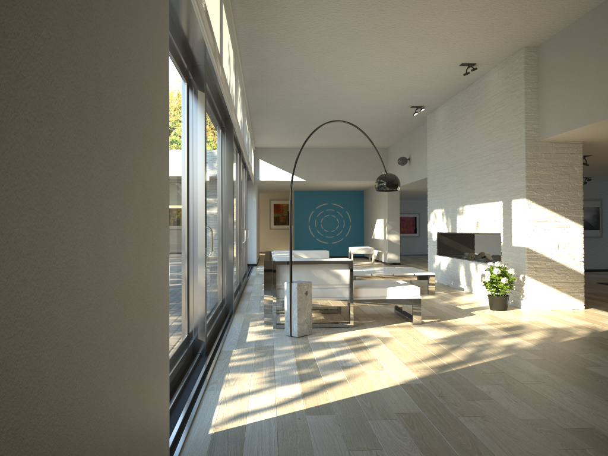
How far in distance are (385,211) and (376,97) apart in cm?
597

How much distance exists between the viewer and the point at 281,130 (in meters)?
11.2

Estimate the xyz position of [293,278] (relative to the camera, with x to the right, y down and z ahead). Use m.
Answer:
(-0.10, 0.56, 5.11)

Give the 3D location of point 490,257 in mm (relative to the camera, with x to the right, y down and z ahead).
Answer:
(2775, 546, 7824)

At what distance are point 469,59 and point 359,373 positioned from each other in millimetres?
4628

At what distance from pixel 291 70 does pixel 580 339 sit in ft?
15.2

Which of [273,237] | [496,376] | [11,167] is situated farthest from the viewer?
[273,237]

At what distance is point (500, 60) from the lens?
21.7 ft

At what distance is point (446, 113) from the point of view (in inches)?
344

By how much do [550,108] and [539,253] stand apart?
1636mm

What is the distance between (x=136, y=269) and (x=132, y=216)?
16cm

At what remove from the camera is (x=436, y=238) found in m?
9.34

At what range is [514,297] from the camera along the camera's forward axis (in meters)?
6.35

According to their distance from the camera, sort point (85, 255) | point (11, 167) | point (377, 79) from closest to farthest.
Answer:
point (11, 167)
point (85, 255)
point (377, 79)

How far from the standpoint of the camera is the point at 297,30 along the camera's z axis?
5575 mm

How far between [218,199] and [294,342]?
190 centimetres

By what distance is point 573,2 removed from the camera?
4.90 m

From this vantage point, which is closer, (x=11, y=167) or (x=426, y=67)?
(x=11, y=167)

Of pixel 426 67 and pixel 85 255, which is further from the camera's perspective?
pixel 426 67

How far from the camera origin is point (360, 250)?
46.7 ft

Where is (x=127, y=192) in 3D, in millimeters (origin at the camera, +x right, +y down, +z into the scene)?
(-491, -81, 1468)

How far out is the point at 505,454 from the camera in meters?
2.21

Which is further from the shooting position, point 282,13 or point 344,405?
point 282,13
